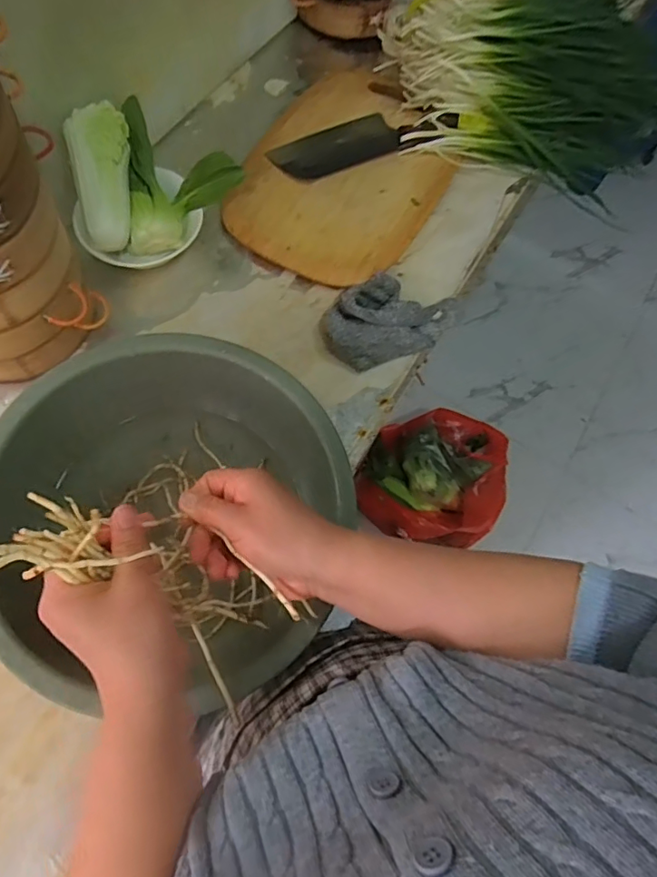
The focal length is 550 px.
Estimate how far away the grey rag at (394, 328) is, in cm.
62.7
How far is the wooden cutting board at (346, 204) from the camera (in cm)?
72.3
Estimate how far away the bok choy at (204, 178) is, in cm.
65.2
